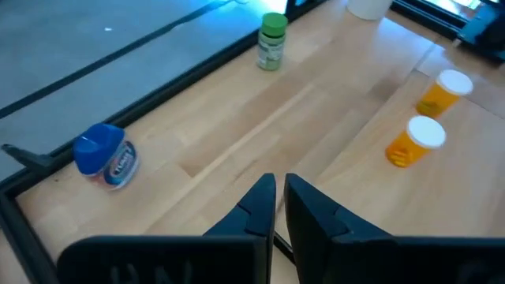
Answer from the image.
(1) Would the blue-capped bottle at (106, 157) sit on the left once the photo is rotated through 180 degrees?
a) yes
b) no
Solution: b
(2) If the orange bottle at (421, 138) were stacked directly on top of the blue-capped bottle at (106, 157), which way would the orange bottle at (421, 138) have to shift sideways in the image: right or left?
a) left
b) right
Solution: a
(3) Of two statements, 'the orange bottle at (421, 138) is left of the centre' and 'the orange bottle at (421, 138) is right of the centre', which is true, the first or the second?
a) the second
b) the first
Solution: a
(4) In pixel coordinates where y counts downward from the top row, which of the orange bottle at (421, 138) or the green-capped bottle at (274, 24) has the larger y value?
a) the orange bottle
b) the green-capped bottle
Solution: a
(5) Which of the orange bottle at (421, 138) or the green-capped bottle at (274, 24) would a wiper moving downward from the image's top border reach sooner?
a) the green-capped bottle
b) the orange bottle
Solution: a
